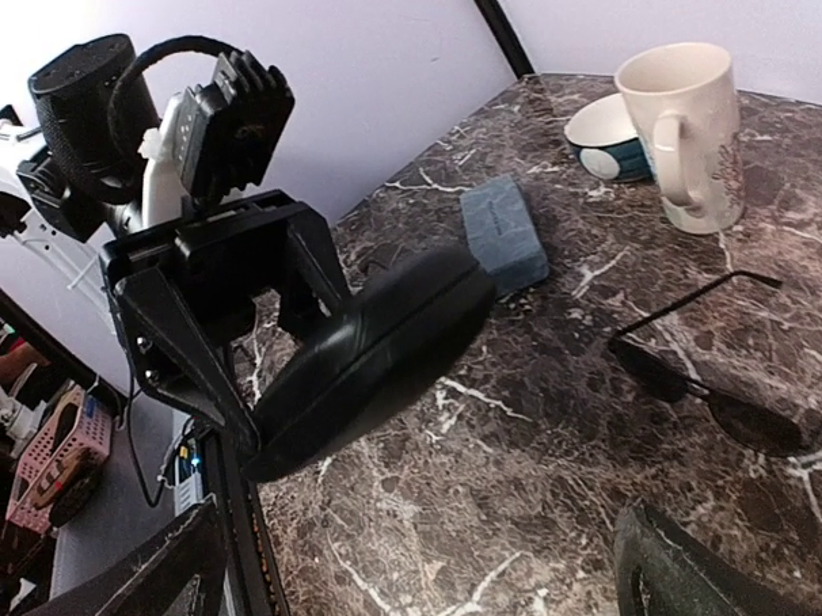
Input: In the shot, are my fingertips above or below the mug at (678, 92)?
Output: Below
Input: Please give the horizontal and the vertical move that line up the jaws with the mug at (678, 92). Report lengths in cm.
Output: Right: 17.0 centimeters, up: 10.2 centimeters
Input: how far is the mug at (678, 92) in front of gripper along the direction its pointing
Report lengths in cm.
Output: 22.3 centimeters
